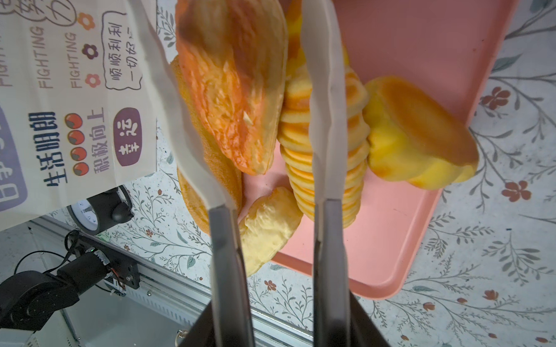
Input: Give a pixel on an orange-brown pastry, and its distance along the optical axis in inches.
Output: 233,95, 4.8 in
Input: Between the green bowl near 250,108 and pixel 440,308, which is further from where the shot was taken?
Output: No green bowl in view, so I can't say.
